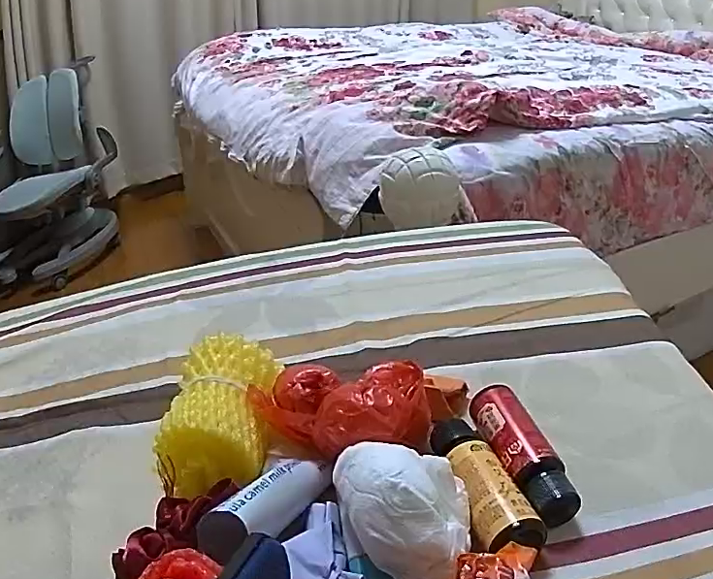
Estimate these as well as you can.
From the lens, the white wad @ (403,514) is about nineteen centimetres away.
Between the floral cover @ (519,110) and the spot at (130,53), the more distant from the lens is the spot at (130,53).
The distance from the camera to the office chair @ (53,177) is two hundred twenty centimetres.
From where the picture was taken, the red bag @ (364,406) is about twenty-three centimetres away.
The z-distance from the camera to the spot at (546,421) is twenty-seven centimetres.
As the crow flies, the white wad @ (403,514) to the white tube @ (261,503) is five centimetres.
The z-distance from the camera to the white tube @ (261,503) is twenty centimetres.
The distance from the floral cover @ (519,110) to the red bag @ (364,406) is sixty-seven centimetres.
